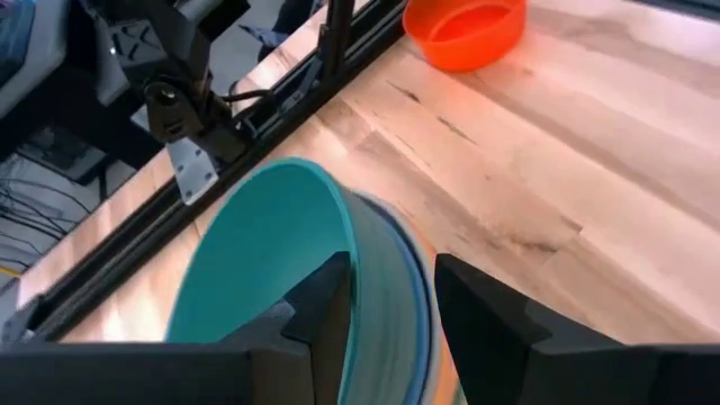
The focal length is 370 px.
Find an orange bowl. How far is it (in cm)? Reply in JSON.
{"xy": [453, 28], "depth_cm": 38.6}
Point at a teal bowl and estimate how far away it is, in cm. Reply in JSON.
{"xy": [290, 218], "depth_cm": 18.6}
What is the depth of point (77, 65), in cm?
56.0
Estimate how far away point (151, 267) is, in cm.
42.7
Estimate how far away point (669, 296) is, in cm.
20.2
